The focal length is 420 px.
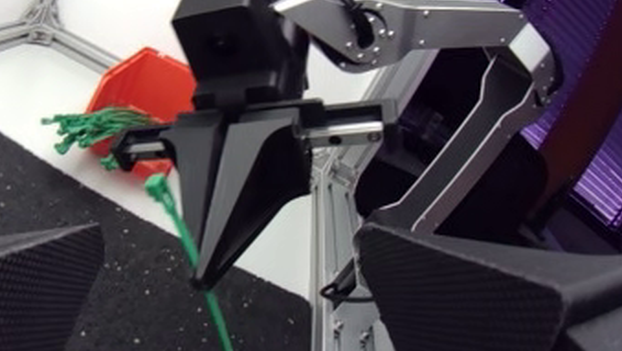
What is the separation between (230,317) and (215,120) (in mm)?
309

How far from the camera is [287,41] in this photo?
0.23 m

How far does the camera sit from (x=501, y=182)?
4.592 ft

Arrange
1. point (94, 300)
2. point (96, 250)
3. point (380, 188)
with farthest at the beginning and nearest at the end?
point (380, 188)
point (94, 300)
point (96, 250)

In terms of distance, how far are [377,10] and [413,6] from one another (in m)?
0.05

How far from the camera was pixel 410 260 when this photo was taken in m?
0.09

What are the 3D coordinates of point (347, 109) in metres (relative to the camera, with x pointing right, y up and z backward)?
(0.019, 0.033, -0.210)

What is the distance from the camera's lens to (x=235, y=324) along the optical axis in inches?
17.49

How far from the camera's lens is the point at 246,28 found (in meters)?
0.19

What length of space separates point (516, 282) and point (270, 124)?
0.484 ft

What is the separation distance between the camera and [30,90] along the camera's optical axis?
57.1 centimetres

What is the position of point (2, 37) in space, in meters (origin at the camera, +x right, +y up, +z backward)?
(-0.572, 0.249, -0.591)

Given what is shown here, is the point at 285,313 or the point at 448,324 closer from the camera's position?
the point at 448,324

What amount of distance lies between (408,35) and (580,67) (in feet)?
9.45

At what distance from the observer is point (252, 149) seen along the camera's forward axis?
0.18m

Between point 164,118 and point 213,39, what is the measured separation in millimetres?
562

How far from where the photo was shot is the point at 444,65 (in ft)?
6.66

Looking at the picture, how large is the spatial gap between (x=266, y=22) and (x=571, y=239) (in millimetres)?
3420

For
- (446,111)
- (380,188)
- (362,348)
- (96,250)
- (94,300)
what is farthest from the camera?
(446,111)

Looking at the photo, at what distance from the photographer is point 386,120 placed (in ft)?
0.66

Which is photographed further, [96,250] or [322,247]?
[322,247]

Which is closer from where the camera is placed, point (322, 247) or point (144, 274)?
point (144, 274)

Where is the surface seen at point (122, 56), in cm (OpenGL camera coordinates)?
(-39.2, 24.8, -78.0)
